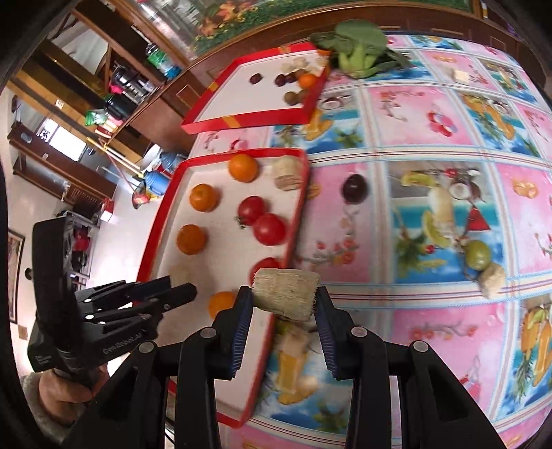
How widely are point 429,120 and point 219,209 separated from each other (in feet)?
0.966

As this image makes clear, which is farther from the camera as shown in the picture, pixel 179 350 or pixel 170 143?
pixel 170 143

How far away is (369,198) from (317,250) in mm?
73

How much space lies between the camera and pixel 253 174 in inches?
9.56

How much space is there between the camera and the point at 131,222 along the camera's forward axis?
1.914 meters

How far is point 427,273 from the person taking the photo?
15.1 centimetres

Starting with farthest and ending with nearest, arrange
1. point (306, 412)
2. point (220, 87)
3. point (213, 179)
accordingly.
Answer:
point (220, 87) > point (213, 179) > point (306, 412)

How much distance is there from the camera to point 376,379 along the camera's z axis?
52mm

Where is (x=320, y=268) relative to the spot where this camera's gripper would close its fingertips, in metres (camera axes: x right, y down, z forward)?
(0.035, -0.008, 0.066)

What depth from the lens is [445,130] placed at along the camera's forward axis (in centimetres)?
17.4

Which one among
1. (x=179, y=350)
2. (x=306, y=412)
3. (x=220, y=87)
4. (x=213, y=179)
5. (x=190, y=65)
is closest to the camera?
(x=179, y=350)

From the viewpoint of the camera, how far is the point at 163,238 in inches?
10.91

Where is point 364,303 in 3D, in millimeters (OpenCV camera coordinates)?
(71, 57, 168)

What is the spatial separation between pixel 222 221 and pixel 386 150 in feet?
0.686

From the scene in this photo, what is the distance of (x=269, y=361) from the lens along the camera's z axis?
0.600ft

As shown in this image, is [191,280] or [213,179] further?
[213,179]

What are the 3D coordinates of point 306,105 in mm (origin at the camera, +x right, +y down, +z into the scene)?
(32, -173, 238)

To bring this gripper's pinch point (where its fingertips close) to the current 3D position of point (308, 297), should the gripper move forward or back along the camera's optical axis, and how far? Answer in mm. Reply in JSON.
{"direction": "back", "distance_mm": 19}

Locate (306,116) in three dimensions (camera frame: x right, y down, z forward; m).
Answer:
(0.033, -0.161, 0.248)

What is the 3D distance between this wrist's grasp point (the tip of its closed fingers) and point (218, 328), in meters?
0.055

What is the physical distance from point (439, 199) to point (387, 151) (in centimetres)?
7.7

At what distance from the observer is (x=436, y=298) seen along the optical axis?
14.1 cm

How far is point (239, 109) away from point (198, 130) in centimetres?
8.8

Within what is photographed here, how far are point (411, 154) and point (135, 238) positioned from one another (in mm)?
2251

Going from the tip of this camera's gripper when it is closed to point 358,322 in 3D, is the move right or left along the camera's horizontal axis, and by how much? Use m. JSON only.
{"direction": "right", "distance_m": 0.065}

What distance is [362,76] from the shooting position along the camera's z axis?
0.804 feet

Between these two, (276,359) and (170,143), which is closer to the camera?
(276,359)
